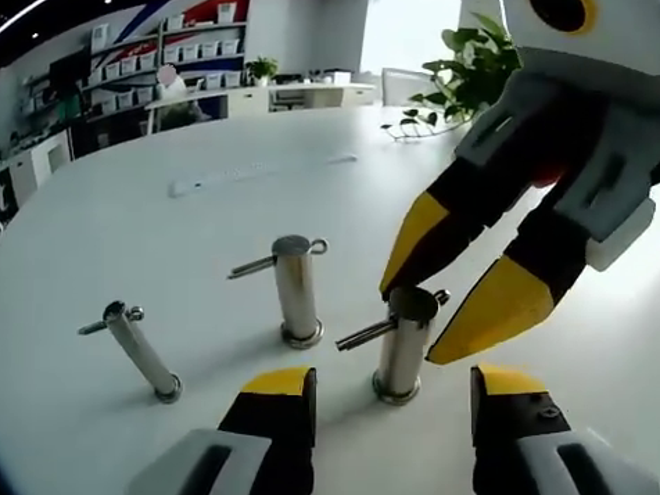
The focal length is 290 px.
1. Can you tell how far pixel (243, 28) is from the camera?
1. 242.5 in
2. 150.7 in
2
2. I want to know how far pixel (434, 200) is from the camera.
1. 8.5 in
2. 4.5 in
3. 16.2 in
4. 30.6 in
2
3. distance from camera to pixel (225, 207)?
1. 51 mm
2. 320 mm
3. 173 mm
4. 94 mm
2
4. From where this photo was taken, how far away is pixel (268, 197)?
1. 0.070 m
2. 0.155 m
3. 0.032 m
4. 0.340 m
4
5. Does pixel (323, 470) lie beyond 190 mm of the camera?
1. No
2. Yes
1
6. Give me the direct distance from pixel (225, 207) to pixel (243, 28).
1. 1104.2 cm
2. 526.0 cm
2
